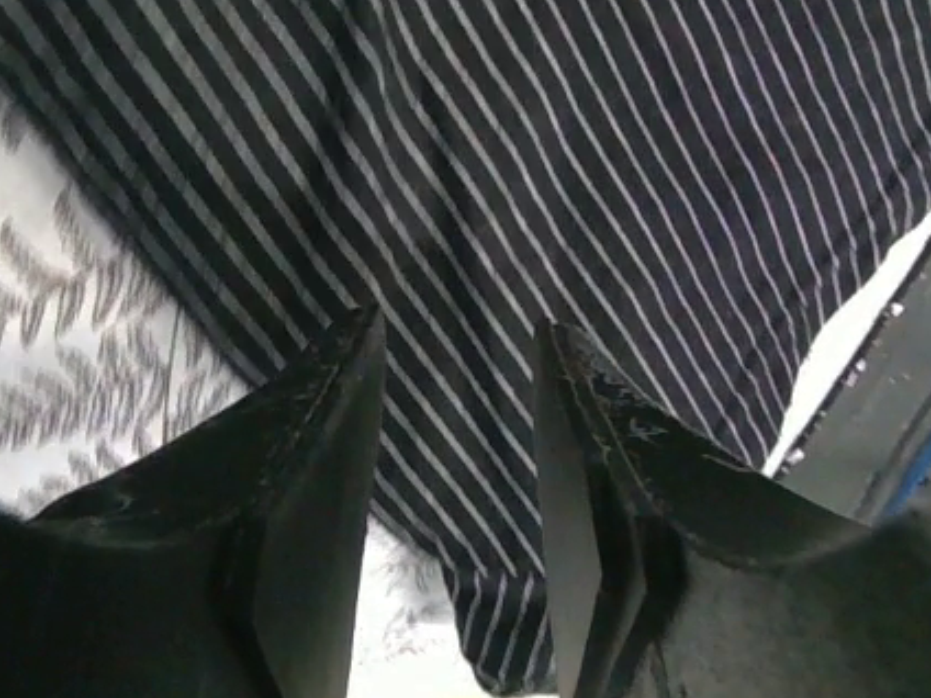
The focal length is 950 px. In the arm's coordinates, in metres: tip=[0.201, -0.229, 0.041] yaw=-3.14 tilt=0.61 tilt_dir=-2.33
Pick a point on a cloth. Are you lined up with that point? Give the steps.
Cloth: pixel (510, 9)
Going straight down, the gripper lands at: (411, 292)
Offset right in the image ~ 0.020 m
Offset up in the image ~ 0.047 m
Image right, in the arm's axes = (cos(yaw), sin(yaw)) = (cos(-3.14), sin(-3.14)) = (-1.000, -0.002)
Image up, in the arm's axes = (-sin(yaw), cos(yaw)) = (0.002, -1.000)
Move = offset right * image right + offset up * image up = 0.020 * (-1.000, -0.002) + 0.047 * (0.002, -1.000) = (-0.020, -0.047) m
New position = tip + move = (0.201, -0.229) + (-0.020, -0.047) = (0.181, -0.276) m
Distance to move = sqrt((-0.020)**2 + (-0.047)**2) = 0.051 m
Lined up (within 0.02 m)? 0.051 >= 0.02, so no
